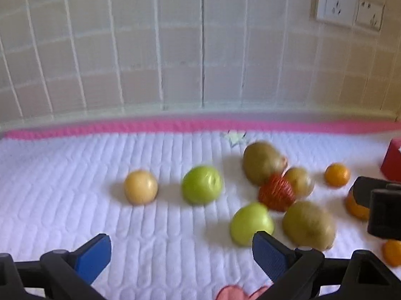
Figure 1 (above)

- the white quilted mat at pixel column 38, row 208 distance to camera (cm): 30.2
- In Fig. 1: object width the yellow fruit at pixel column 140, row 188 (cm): 4.4
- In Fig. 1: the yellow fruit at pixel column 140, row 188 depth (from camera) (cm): 32.0
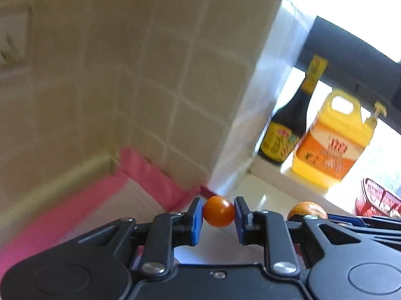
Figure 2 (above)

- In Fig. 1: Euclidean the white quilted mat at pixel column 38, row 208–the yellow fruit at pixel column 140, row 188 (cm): 13.9
